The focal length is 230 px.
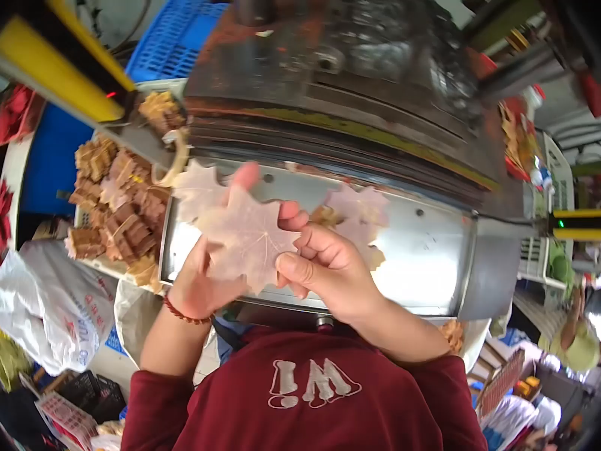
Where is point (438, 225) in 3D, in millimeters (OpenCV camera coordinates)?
(240, -1, 351)

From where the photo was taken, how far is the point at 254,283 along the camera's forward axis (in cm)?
18.5

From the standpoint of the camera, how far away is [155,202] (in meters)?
0.349

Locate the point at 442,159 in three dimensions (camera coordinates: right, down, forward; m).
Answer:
(0.191, -0.090, 0.260)

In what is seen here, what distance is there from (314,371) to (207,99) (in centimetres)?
31.9

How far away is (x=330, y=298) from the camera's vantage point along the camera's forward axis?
18.6cm

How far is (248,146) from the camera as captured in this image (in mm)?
285

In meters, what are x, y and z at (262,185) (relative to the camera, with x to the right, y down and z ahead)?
(-0.054, -0.056, 0.322)

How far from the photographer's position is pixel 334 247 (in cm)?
20.0

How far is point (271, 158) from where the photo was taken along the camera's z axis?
30.3 centimetres

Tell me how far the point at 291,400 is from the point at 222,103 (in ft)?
1.051

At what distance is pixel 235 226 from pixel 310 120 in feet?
0.523

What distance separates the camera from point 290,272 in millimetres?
185

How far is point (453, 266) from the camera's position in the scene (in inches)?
14.11

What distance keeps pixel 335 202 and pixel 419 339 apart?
217mm

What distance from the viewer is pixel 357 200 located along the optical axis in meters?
0.327
